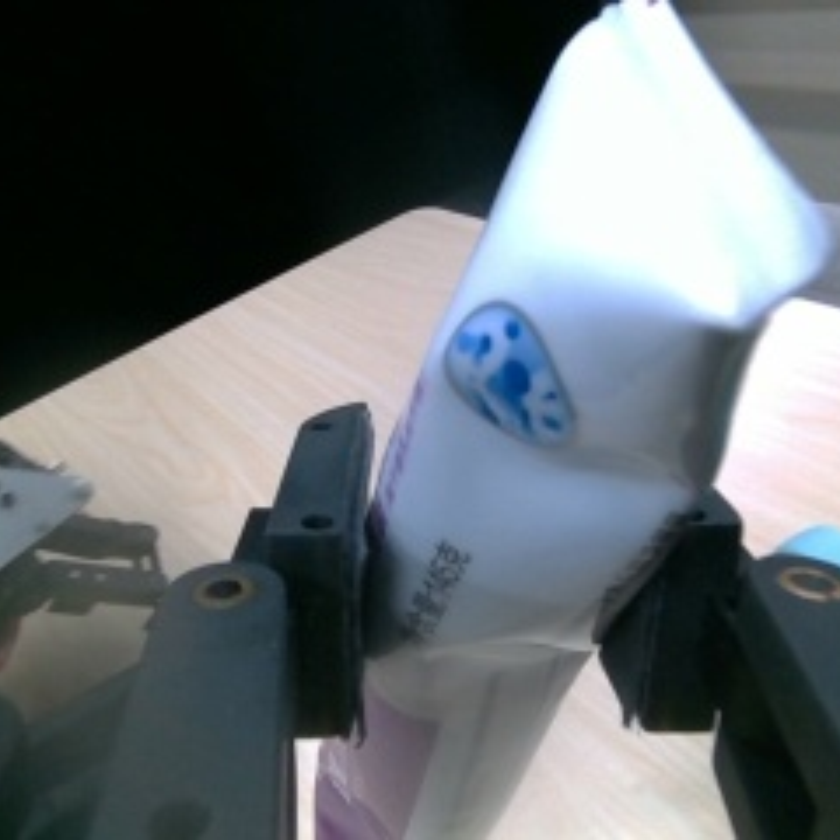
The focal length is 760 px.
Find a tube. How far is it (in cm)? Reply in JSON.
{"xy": [572, 474], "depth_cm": 6.8}
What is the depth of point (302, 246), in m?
1.279
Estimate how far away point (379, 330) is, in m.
0.571
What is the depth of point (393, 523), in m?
0.082
